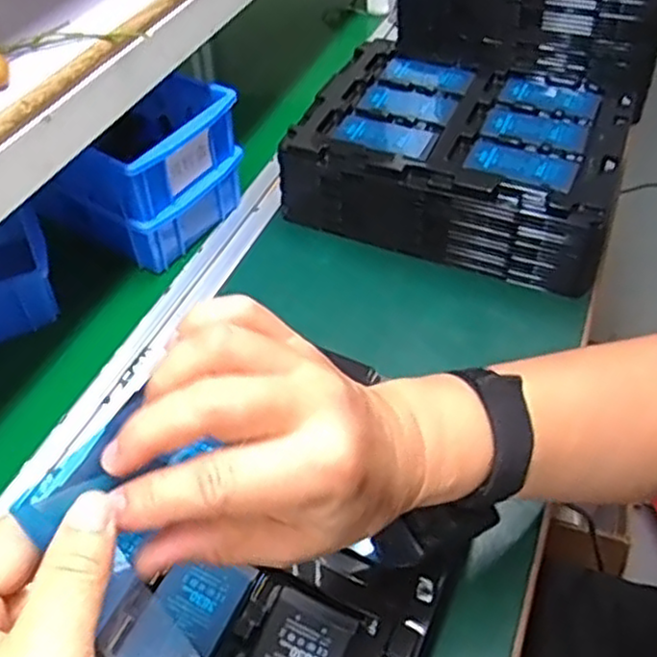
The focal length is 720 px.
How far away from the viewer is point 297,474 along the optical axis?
246 mm

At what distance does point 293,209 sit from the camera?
658 millimetres

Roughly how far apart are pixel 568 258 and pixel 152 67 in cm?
35.3

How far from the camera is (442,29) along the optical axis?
2.540 ft

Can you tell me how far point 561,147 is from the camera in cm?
60.3

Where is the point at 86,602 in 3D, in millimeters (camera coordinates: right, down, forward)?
(-70, 78, 213)

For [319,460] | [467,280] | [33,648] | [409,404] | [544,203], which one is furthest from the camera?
[467,280]

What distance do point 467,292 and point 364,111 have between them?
19.5 cm

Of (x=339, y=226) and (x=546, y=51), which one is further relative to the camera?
(x=546, y=51)

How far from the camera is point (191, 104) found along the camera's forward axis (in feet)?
2.111

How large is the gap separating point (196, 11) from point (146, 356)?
280 mm

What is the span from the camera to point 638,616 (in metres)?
0.574

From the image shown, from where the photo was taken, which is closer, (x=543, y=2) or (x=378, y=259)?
(x=378, y=259)

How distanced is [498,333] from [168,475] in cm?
40.8

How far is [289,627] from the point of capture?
0.378 metres

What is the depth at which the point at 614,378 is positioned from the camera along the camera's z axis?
37.2cm

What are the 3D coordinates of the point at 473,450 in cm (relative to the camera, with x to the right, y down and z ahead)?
(6.5, 5.3, 32.5)

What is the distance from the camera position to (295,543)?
0.276 m

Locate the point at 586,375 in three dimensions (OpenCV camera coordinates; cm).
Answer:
(13.2, 2.3, 37.2)

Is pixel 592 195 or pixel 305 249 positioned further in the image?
pixel 305 249

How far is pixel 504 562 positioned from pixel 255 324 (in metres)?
0.278

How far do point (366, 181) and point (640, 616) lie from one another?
0.401m

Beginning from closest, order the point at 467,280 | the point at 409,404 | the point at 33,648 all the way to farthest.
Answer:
1. the point at 33,648
2. the point at 409,404
3. the point at 467,280
